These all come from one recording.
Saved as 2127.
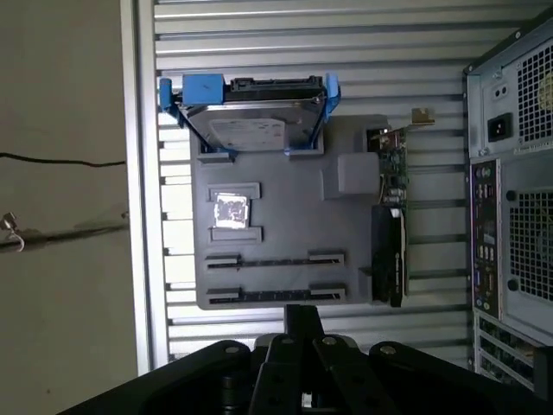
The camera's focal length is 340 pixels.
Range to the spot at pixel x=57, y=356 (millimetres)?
1179 mm
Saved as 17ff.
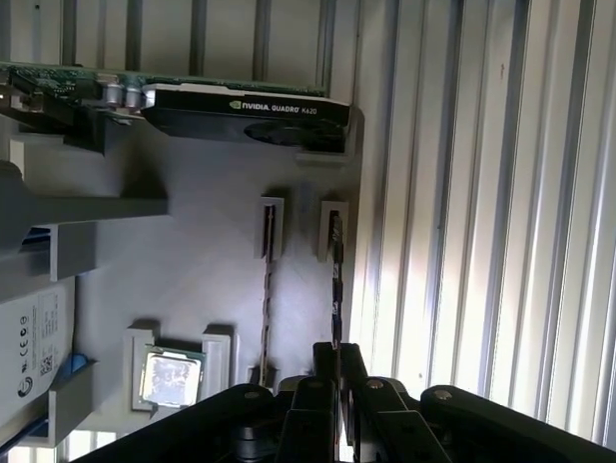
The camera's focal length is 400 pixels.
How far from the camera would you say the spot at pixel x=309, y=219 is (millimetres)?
240 mm
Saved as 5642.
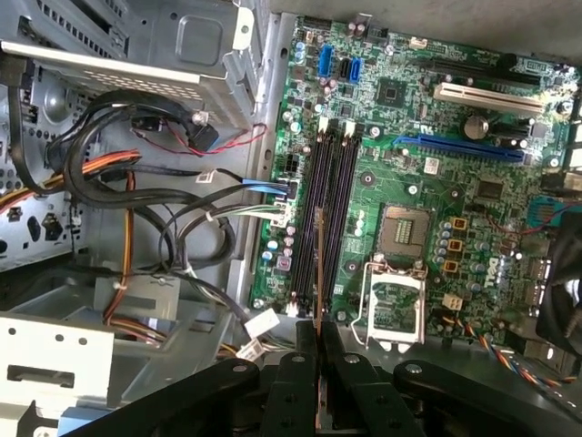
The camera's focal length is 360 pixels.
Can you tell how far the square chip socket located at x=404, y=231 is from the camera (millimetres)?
304 mm
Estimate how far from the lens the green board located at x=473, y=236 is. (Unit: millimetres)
307 mm
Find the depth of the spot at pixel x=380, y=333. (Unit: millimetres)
288 mm
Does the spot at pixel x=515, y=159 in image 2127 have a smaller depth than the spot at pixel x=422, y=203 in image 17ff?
No
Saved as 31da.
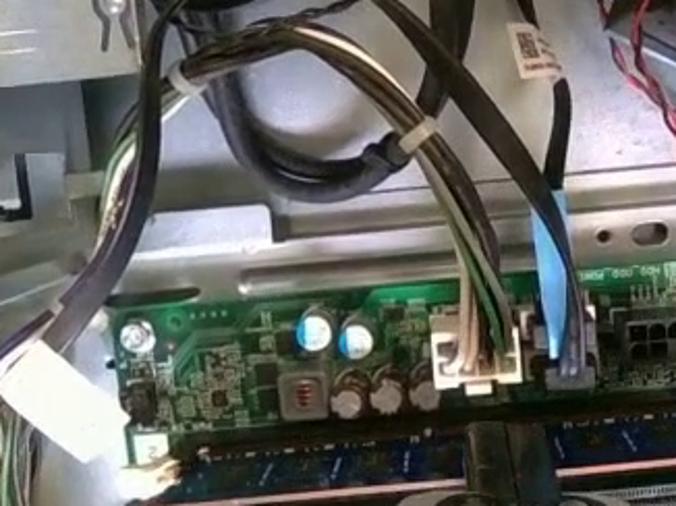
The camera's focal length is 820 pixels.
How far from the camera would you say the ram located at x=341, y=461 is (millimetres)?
183 mm
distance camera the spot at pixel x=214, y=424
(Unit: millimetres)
204 mm
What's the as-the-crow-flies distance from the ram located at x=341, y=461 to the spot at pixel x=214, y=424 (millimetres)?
37 mm
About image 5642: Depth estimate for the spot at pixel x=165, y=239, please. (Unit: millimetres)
276 mm
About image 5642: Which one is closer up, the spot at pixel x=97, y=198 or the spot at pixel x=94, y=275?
The spot at pixel x=97, y=198
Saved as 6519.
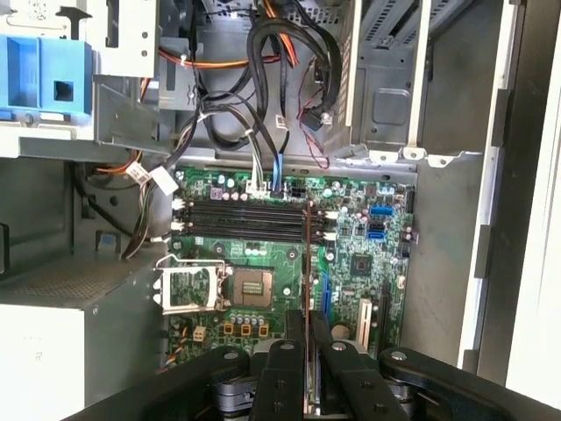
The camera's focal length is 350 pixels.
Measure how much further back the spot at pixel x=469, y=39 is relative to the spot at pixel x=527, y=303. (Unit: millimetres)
54 mm
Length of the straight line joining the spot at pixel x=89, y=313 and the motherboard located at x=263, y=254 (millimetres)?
172 mm
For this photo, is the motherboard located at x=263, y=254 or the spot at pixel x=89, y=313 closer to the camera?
The spot at pixel x=89, y=313
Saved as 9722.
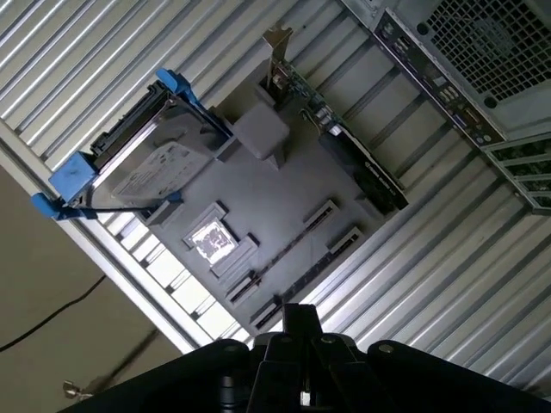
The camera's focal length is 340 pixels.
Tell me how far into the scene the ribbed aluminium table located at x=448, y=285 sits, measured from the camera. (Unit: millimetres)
356 mm
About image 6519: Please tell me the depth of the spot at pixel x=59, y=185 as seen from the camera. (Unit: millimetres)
337 mm
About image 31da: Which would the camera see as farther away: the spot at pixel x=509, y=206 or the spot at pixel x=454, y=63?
The spot at pixel x=509, y=206
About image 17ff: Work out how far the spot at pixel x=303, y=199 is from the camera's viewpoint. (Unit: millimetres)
239 mm
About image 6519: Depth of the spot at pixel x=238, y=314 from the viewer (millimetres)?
365 mm
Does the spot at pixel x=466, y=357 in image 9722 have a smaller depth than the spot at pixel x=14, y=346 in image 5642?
No
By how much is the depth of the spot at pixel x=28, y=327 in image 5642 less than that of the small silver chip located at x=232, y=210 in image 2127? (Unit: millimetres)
205 mm
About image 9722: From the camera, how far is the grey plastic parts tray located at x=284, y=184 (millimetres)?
348 mm
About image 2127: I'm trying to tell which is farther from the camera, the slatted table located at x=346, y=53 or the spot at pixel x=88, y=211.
The spot at pixel x=88, y=211
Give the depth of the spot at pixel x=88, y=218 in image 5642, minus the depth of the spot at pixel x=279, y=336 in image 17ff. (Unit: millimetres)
53 mm
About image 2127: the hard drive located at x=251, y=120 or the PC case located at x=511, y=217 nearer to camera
The hard drive
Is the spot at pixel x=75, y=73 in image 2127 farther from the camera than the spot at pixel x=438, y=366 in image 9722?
Yes
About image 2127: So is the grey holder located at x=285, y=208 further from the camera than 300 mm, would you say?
Yes
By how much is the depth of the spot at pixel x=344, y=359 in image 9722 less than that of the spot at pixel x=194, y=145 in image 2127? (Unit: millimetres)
267 mm
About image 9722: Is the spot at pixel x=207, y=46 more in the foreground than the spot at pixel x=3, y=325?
Yes
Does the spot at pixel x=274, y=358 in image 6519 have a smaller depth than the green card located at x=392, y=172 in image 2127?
Yes
